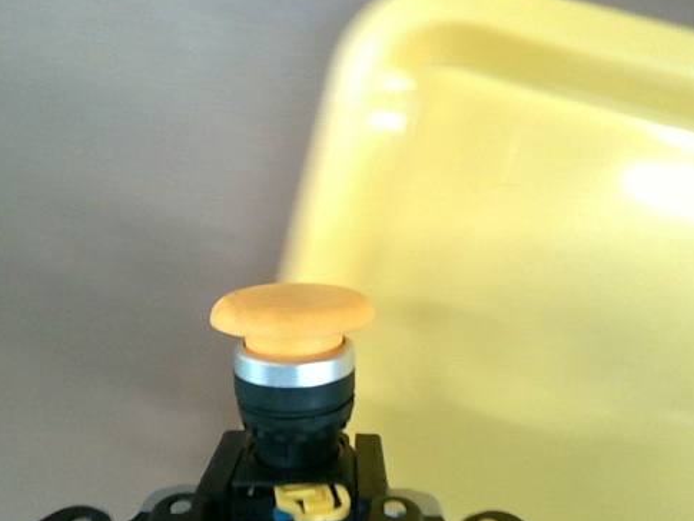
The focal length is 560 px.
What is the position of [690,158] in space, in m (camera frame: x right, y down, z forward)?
(0.129, -0.038, 0.208)

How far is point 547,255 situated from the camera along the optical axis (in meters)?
0.218

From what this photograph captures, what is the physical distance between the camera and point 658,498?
0.764ft

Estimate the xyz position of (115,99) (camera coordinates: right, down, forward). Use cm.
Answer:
(-9.3, -6.4, 21.9)

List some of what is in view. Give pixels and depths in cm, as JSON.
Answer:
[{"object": "yellow button", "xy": [292, 328], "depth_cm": 12.5}, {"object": "tray", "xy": [565, 276], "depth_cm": 21.9}]

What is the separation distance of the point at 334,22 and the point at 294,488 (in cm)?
16.5

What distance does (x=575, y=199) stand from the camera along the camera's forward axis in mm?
214

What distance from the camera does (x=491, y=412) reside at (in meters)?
0.231

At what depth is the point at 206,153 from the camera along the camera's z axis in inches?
8.70

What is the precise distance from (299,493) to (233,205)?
0.433 ft

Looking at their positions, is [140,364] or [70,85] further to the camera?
[140,364]

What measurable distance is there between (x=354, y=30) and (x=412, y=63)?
0.030 metres

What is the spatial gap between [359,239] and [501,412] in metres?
0.095

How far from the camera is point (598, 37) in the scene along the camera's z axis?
186 mm

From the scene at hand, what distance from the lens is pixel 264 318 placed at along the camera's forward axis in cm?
12.7

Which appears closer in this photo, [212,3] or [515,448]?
[212,3]

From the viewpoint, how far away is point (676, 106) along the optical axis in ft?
0.662

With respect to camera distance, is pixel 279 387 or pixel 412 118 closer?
pixel 279 387
